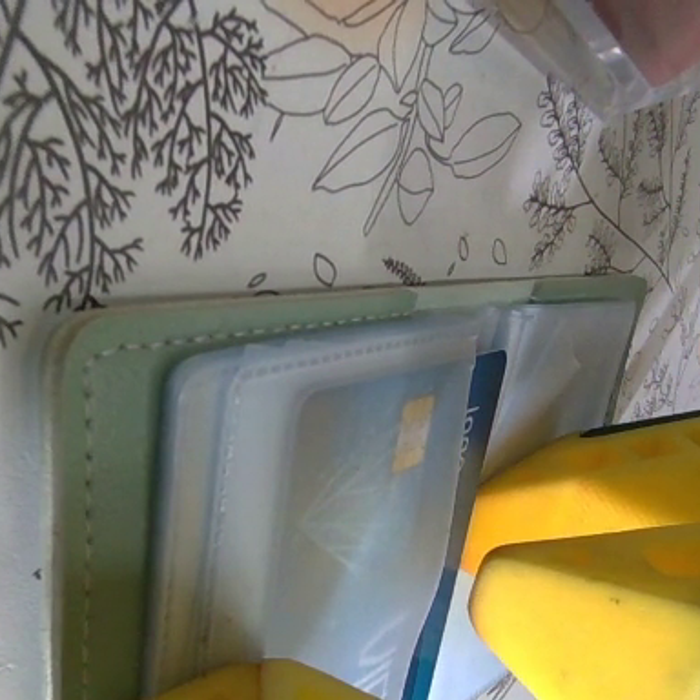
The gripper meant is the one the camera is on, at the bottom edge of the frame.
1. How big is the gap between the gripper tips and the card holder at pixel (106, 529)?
3.6 cm
